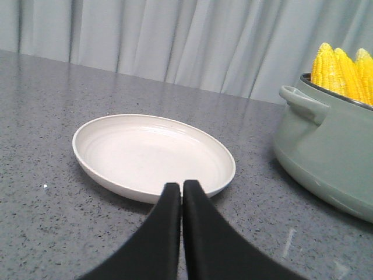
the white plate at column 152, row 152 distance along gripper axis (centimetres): 23.9
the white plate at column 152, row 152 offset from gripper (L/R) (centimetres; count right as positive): -3.2
